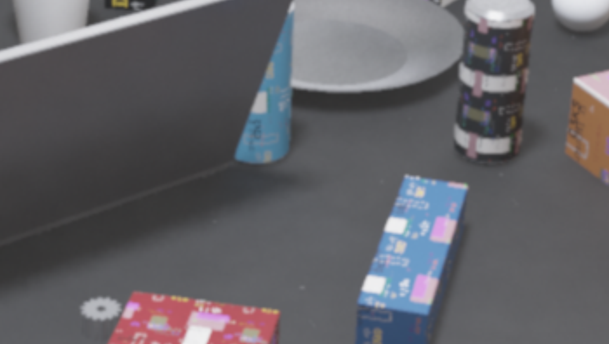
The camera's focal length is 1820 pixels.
Please report the distance between the lens and point 237,134.
(1) 5 ft
(2) 8 ft

1

How far does point 84,181 lie from the point of view of this shot?
(1) 4 ft
(2) 3 ft

1

What depth does the camera see point 40,200 at?
(1) 2 ft
(2) 4 ft

2

How much larger is the depth of point 312,59 than that of point 89,136?

1 ft

Distance of point 209,134 from the lens?
(1) 7 ft
(2) 5 ft

2

